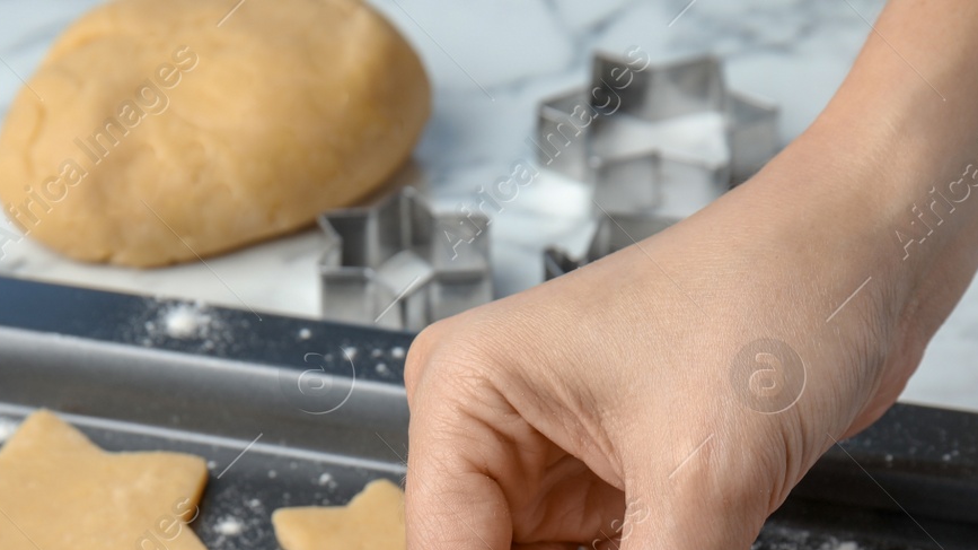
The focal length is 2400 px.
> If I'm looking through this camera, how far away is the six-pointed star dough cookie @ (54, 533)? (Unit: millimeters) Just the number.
536
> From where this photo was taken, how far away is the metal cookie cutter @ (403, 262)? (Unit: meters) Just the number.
0.636
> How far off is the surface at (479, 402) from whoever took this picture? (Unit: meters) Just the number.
0.484
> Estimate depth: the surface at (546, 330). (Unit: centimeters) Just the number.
47.6
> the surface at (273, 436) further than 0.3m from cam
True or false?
true
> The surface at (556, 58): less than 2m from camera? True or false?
true
